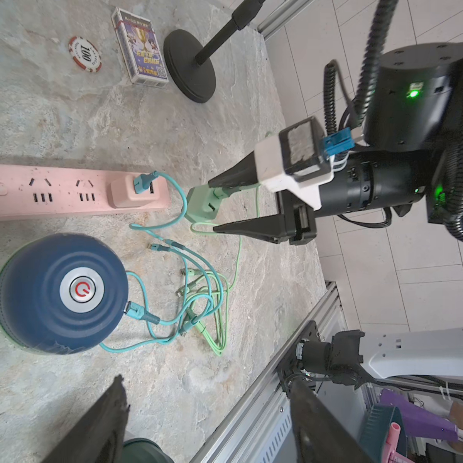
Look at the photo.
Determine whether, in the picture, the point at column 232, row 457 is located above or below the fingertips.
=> Below.
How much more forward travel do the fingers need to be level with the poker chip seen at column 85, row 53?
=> Around 332 millimeters.
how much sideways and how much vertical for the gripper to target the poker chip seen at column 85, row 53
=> 157 millimeters to the left and 141 millimeters up.
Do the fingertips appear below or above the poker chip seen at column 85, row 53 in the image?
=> Below.
